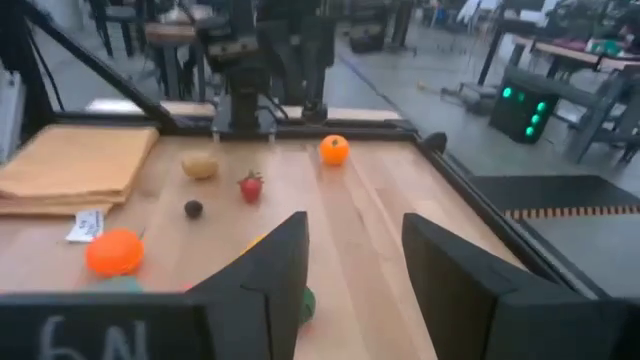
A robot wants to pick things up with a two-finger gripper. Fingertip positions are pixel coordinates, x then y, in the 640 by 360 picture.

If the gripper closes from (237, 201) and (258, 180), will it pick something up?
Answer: Yes

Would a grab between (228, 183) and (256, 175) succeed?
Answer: No

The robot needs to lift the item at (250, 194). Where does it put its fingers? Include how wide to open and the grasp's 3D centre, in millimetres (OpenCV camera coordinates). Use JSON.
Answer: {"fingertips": [[231, 191], [270, 191]], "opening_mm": 58, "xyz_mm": [-101, 21, 483]}

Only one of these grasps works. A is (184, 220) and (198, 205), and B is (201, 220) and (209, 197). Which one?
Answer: A

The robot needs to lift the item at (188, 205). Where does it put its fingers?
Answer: [[176, 215], [211, 210]]

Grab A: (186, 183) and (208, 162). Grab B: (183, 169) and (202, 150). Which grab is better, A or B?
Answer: A

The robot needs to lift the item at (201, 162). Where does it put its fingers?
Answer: [[176, 165], [227, 177]]

